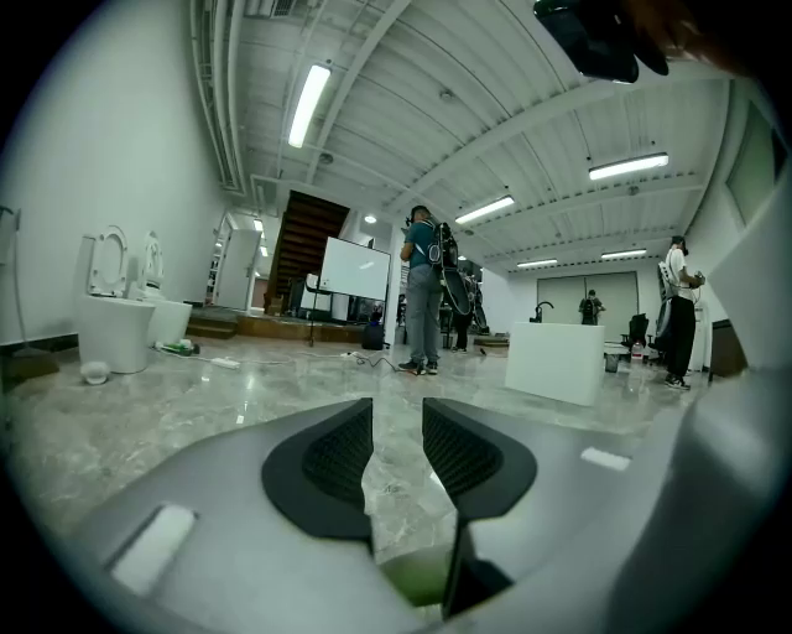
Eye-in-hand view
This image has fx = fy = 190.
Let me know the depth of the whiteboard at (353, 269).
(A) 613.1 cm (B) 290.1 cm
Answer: B
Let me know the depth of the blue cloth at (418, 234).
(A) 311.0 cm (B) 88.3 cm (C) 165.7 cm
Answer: C
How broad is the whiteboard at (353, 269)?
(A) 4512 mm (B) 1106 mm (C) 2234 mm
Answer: B
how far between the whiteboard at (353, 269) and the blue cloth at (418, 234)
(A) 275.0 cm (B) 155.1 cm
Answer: B
